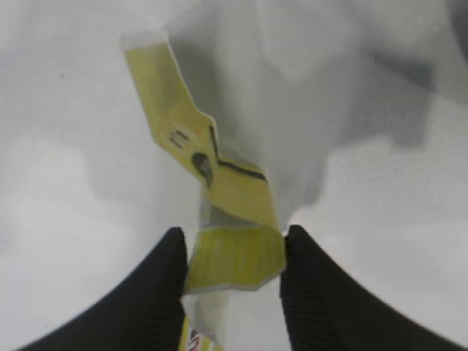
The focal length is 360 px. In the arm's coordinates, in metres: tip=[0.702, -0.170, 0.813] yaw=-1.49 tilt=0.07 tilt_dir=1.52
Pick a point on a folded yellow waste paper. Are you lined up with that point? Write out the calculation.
Folded yellow waste paper: pixel (219, 197)
Where the gripper would land: (232, 237)
Gap right in the picture ~ -0.004 m
Gap up in the picture ~ 0.015 m
Picture right, in the arm's axes = (cos(yaw), sin(yaw)) = (cos(-1.49), sin(-1.49)) = (0.081, -0.997)
Picture up, in the arm's axes = (-sin(yaw), cos(yaw)) = (0.997, 0.081)
Move = gap right * picture right + gap up * picture up = -0.004 * (0.081, -0.997) + 0.015 * (0.997, 0.081) = (0.015, 0.005) m
Goal = tip + move = (0.702, -0.170) + (0.015, 0.005) = (0.717, -0.165) m
Length of the move = sqrt(0.015**2 + 0.005**2) = 0.016 m
Lined up (within 0.02 m)? 0.016 < 0.02, so yes
